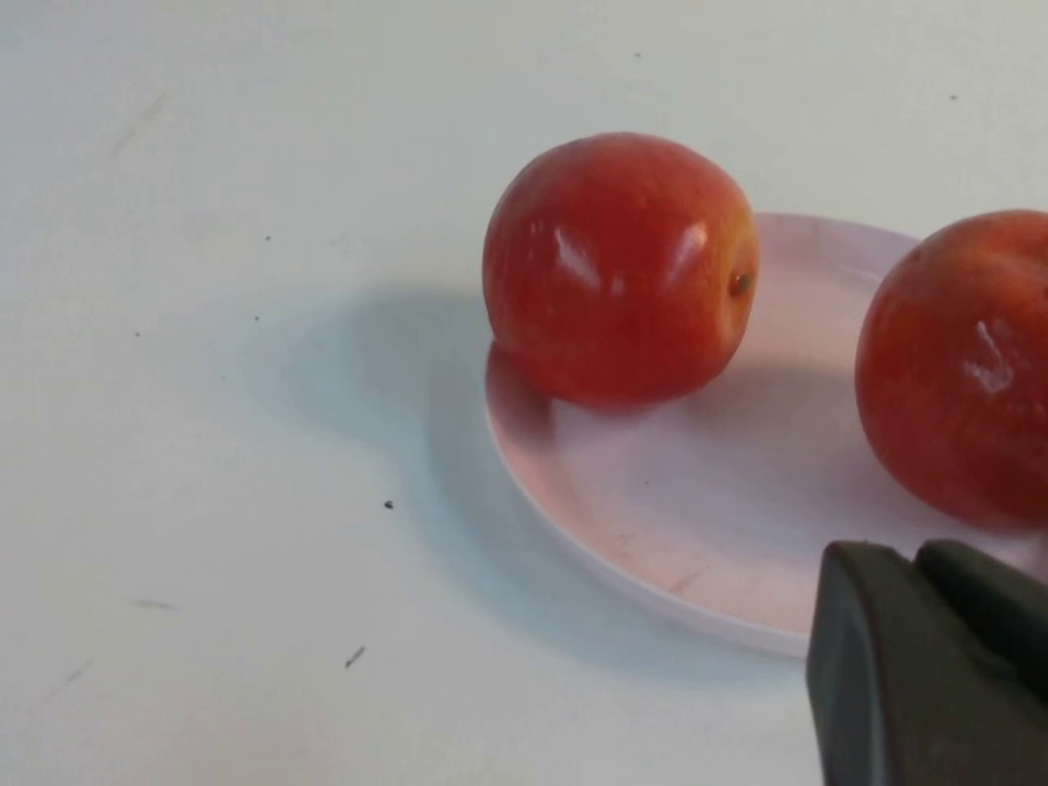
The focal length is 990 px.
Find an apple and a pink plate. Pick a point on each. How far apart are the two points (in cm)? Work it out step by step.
Apple: pixel (619, 241), depth: about 24.9 cm
Pink plate: pixel (704, 500), depth: about 27.7 cm
Difference in the image plane: about 7.3 cm
Depth difference = 27.7 - 24.9 = 2.8 cm
Total distance = sqrt(difference in the image plane^2 + depth difference^2) = sqrt(7.3^2 + 2.8^2) = 7.8 cm
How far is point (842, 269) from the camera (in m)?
0.350
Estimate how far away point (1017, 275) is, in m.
0.233
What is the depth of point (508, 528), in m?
0.272
